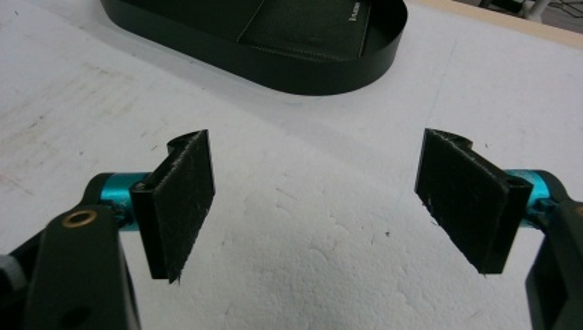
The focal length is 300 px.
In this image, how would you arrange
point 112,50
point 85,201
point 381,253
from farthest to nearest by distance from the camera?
1. point 112,50
2. point 381,253
3. point 85,201

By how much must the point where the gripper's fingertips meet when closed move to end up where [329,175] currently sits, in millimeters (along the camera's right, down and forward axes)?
(14, 0, 67)

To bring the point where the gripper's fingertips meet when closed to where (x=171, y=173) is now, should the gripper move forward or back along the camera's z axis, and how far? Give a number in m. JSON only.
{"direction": "back", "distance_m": 0.032}

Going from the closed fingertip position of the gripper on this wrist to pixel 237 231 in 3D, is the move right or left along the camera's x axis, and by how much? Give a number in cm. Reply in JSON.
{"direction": "left", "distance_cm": 3.7}

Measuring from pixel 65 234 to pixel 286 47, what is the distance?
0.200 m

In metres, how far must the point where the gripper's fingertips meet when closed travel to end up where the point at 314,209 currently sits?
0.057

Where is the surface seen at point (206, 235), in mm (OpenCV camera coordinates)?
(-44, 37, 155)

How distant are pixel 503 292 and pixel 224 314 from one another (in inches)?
5.21

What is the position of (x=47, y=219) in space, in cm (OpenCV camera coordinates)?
(-13.0, 2.9, 15.8)

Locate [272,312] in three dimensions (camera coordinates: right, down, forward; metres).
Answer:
(-0.008, 0.067, 0.134)

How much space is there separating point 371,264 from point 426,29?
23.4 cm

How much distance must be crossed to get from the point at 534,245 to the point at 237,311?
0.156 metres

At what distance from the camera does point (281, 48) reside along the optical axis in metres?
0.226

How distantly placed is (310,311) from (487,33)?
29.3 centimetres

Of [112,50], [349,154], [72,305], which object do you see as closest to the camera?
[72,305]

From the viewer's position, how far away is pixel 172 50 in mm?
248

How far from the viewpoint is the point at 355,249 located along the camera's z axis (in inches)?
6.02

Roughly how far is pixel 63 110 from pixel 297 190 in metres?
0.172

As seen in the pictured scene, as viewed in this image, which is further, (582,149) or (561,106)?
(561,106)

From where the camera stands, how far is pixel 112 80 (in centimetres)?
22.5

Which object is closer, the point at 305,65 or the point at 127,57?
the point at 305,65

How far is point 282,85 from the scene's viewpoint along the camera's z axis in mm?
217

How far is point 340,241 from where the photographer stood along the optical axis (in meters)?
0.155

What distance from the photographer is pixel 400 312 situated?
0.136 m

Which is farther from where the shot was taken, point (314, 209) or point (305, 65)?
point (305, 65)

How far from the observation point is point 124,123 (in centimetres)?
19.9

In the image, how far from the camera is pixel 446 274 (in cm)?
14.7
